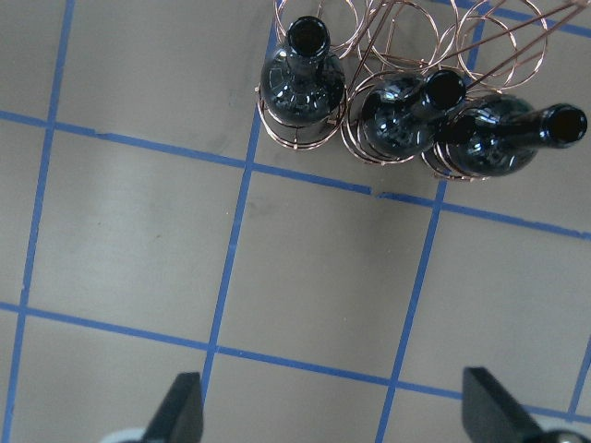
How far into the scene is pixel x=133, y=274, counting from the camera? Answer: 53.5cm
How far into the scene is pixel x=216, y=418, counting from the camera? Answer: 55.8cm
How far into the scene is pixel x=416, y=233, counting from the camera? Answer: 52.8cm
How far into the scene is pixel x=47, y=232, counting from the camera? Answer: 52.9cm
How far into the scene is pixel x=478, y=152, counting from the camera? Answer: 35.3cm
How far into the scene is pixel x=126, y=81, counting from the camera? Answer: 50.8cm
